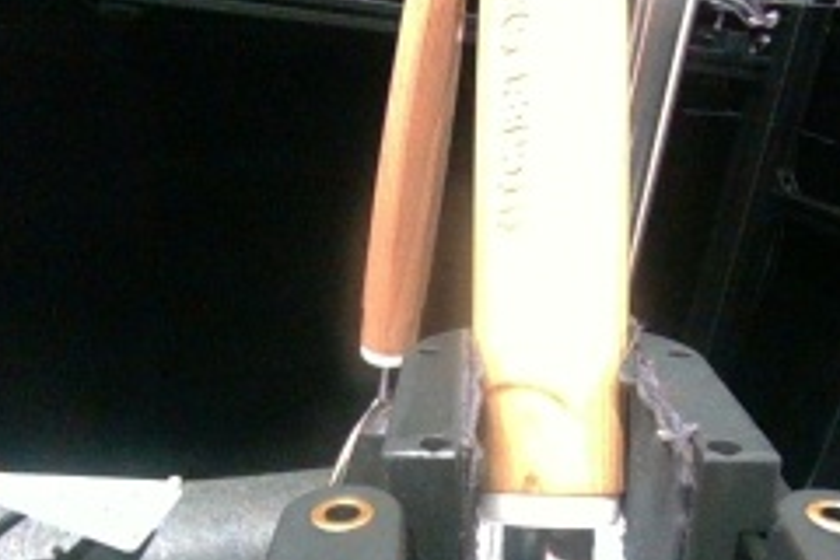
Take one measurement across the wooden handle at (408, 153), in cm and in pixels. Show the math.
True span ≈ 1.8 cm
Edges: (379, 149), (444, 159)
Span in the image = √((444 - 379)² + (159 - 149)²) = 66 px
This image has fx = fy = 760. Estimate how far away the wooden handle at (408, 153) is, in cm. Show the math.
Distance from the camera = focal length × true span / span in the image = 760 × 1.8 / 66 = 20.7 cm
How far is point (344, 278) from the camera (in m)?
1.29
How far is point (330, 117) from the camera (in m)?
1.15
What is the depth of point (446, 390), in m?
0.09
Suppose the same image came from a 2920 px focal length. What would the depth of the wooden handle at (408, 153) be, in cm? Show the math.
Distance from the camera = focal length × true span / span in the image = 2920 × 1.8 / 66 = 79.6 cm
